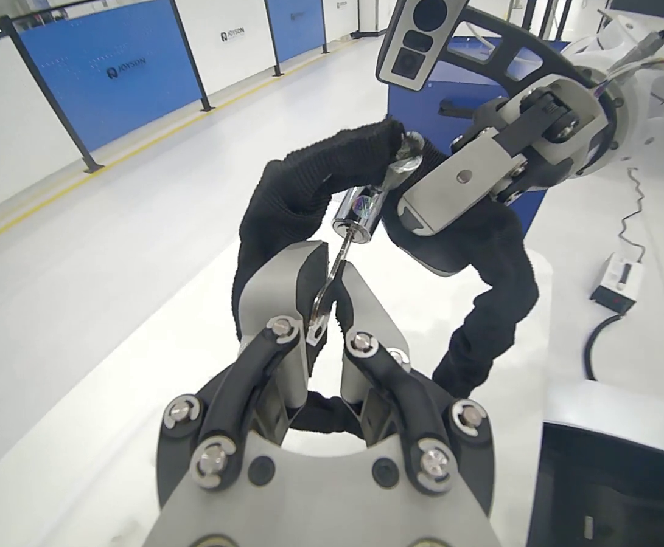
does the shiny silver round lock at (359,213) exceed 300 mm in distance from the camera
No.
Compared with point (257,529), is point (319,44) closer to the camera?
No.
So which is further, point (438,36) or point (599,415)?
Point (599,415) is deeper.
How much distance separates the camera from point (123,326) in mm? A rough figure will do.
About 1278 mm.
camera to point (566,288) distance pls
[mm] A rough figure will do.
I'd say 1188 mm.
